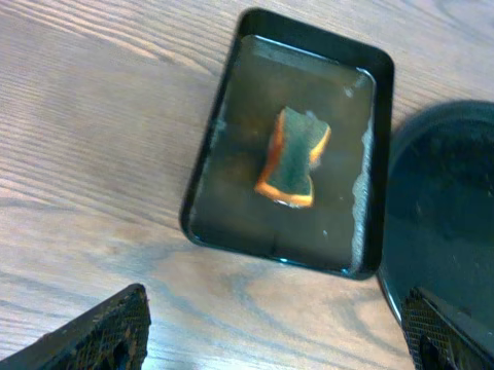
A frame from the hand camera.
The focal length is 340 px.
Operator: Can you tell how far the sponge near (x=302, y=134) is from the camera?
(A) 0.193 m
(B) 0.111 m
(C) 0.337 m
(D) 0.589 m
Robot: C
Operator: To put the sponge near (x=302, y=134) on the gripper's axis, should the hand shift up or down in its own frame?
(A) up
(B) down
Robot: B
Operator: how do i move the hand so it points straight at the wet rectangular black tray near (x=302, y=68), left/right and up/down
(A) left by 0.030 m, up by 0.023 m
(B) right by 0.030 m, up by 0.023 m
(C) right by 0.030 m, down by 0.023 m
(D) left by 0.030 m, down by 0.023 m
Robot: B
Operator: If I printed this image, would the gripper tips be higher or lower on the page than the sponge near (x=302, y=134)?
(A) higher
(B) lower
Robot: B
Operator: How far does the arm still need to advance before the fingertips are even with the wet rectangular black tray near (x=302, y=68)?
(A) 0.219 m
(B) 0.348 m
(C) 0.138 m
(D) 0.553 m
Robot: B
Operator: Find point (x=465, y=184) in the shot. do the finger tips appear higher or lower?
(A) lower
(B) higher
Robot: A
